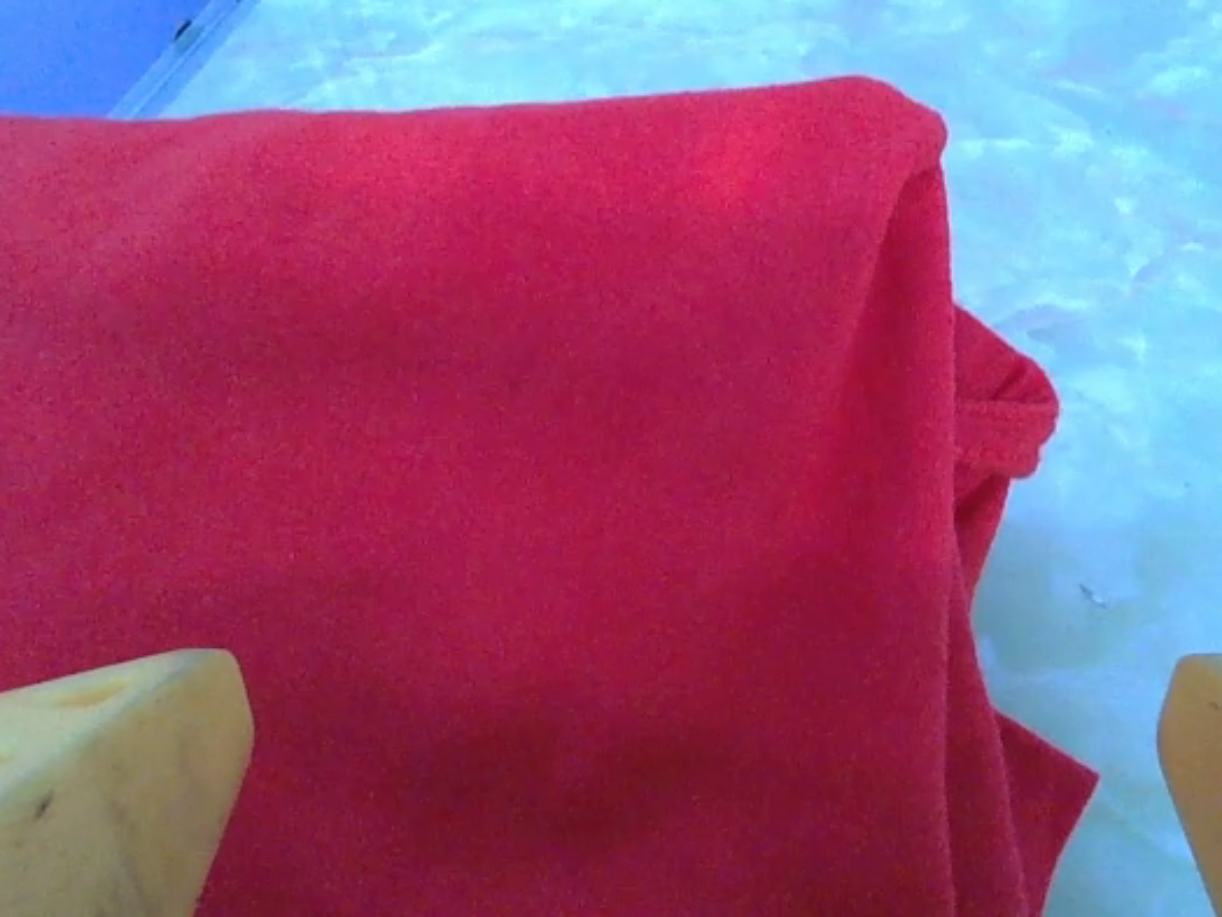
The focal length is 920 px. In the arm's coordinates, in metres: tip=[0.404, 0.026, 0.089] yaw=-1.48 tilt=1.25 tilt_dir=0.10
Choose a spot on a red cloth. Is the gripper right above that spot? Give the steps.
Red cloth: pixel (635, 708)
Spot straight below the gripper: (703, 782)
Gap right in the picture: about -0.010 m
Gap up in the picture: about 0.009 m
Picture right, in the arm's axes = (cos(yaw), sin(yaw)) = (cos(-1.48), sin(-1.48)) = (0.091, -0.996)
Picture up, in the arm's axes = (-sin(yaw), cos(yaw)) = (0.996, 0.091)
Move = gap right * picture right + gap up * picture up = -0.010 * (0.091, -0.996) + 0.009 * (0.996, 0.091) = (0.008, 0.011) m
Target = tip + move = (0.404, 0.026) + (0.008, 0.011) = (0.412, 0.037) m
Length of the move = sqrt(0.008^2 + 0.011^2) = 0.014 m
Lined up (within 0.02 m)? 0.014 < 0.02, so yes
